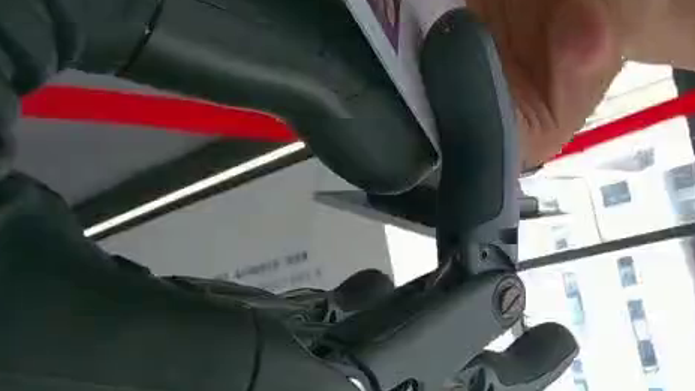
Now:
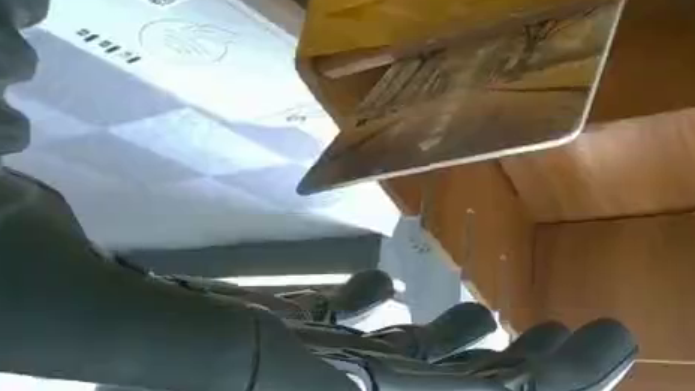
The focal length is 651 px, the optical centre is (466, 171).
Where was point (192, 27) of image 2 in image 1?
out of view
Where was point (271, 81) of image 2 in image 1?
out of view
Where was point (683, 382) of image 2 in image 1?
out of view
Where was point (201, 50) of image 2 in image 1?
out of view
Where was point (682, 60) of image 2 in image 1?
out of view
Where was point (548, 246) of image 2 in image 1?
out of view
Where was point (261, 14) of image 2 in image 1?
out of view
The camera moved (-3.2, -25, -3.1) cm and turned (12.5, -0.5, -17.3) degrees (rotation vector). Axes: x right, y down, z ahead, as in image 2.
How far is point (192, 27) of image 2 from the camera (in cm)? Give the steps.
Match in image 1: out of view, so can't triangulate
Estimated depth ≈ 22.0 cm
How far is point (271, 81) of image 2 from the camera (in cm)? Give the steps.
Match in image 1: out of view, so can't triangulate
Estimated depth ≈ 25.0 cm
